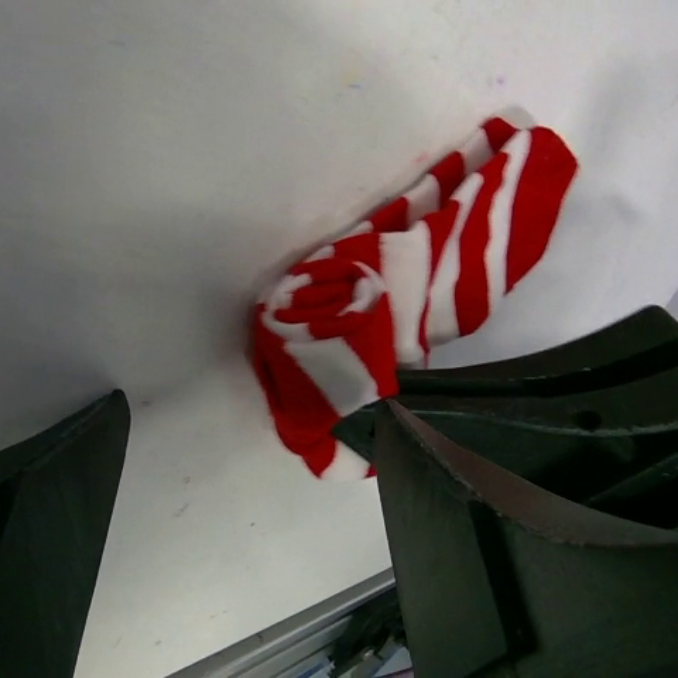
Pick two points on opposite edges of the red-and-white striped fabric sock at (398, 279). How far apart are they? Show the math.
Physical span ≈ 13.6 cm
Endpoints: (279, 434), (517, 127)
Span in pixels = sqrt((517 - 279)^2 + (434 - 127)^2) = 388 px
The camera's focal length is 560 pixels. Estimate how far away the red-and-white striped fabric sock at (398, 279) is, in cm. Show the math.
Depth = focal length * physical span / span in pixels = 560 * 13.6 / 388 = 19.6 cm
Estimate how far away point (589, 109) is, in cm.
23.8
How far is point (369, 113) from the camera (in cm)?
15.7
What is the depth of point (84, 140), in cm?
11.1
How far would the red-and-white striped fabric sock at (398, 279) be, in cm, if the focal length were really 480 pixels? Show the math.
Depth = focal length * physical span / span in pixels = 480 * 13.6 / 388 = 16.8 cm
